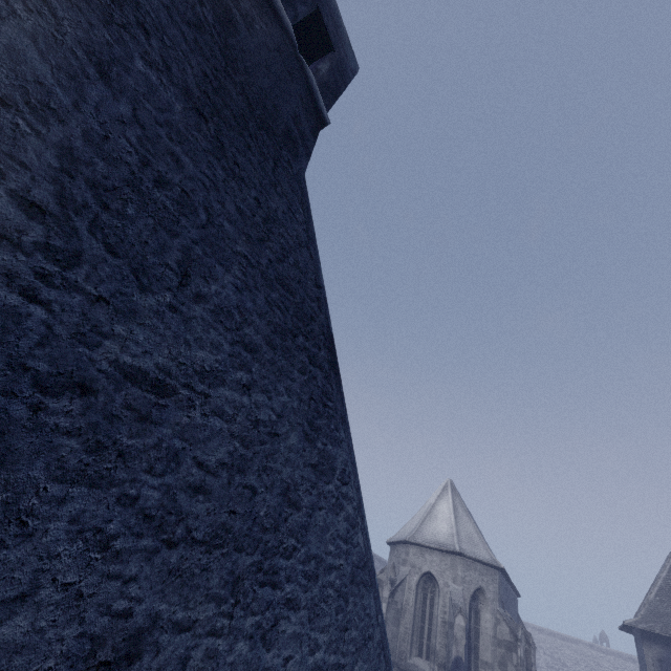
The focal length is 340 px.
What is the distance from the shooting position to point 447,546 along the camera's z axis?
18297 mm

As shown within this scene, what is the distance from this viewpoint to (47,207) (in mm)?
1977

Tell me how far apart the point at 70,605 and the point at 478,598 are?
2185 cm

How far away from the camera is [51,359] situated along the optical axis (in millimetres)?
1933

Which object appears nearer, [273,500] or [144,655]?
[144,655]

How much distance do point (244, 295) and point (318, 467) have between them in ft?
6.82

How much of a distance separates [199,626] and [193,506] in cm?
85

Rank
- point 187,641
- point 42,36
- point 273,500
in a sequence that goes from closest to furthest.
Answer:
point 42,36
point 187,641
point 273,500

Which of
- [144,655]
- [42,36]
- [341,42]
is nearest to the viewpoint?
[42,36]

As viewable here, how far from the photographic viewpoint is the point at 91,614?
1.94 meters

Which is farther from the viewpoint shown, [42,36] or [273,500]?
[273,500]

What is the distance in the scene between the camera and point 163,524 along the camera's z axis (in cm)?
233

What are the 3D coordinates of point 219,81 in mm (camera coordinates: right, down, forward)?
(-1101, -2417, 3189)

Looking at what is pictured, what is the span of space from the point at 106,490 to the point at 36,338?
1.00m

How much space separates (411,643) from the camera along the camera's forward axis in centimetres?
1655

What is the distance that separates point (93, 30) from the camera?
225cm

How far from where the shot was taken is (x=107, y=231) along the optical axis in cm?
225

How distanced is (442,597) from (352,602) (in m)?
17.3

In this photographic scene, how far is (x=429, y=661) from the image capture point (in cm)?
1606

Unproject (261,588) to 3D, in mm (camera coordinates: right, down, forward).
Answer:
(-650, 2227, 2951)

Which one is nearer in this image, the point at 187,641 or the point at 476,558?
the point at 187,641

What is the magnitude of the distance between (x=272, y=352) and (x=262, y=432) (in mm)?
779

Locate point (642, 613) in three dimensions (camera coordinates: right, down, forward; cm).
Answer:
(1692, 1536, 1852)
